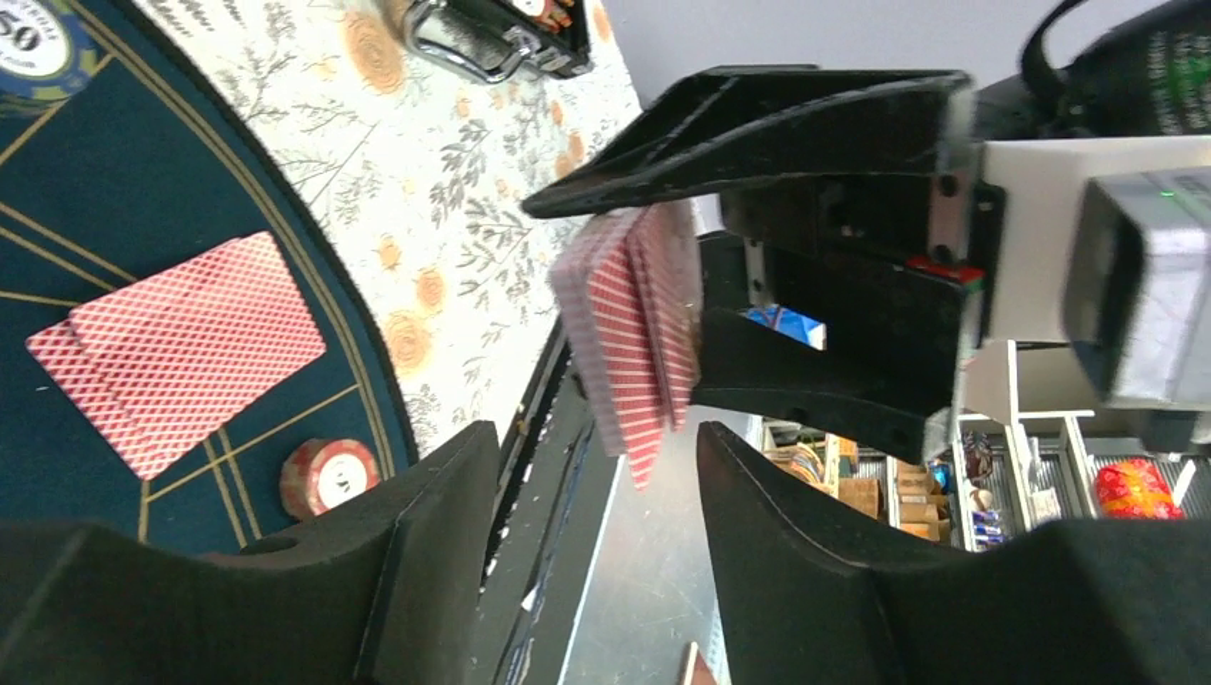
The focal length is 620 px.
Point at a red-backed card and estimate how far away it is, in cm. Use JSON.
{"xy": [199, 336], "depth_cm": 24.8}
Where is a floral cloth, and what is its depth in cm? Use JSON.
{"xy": [414, 150], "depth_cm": 38.1}
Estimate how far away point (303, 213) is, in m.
0.300
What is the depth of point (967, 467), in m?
3.973
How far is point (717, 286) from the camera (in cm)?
25.6
